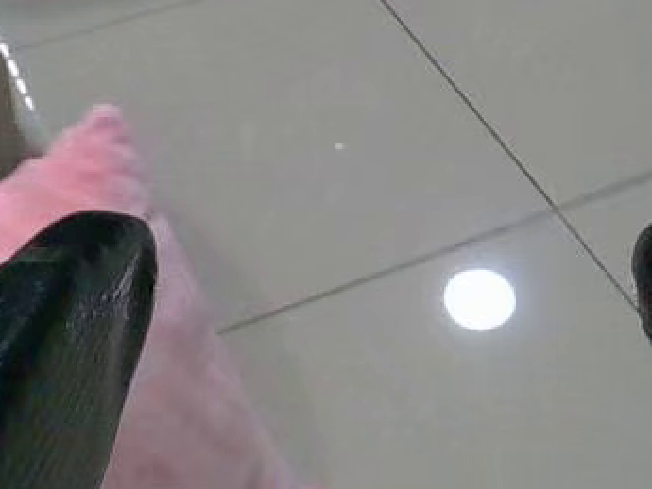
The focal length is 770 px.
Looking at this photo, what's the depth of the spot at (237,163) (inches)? Roughly 33.6 in
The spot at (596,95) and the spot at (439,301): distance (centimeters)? Roughly 34.7 cm
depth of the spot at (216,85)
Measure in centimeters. Roughly 93.9 cm
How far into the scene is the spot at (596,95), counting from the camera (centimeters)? Roughly 88.2 cm
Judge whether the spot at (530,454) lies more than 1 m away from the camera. No
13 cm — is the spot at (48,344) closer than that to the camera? Yes
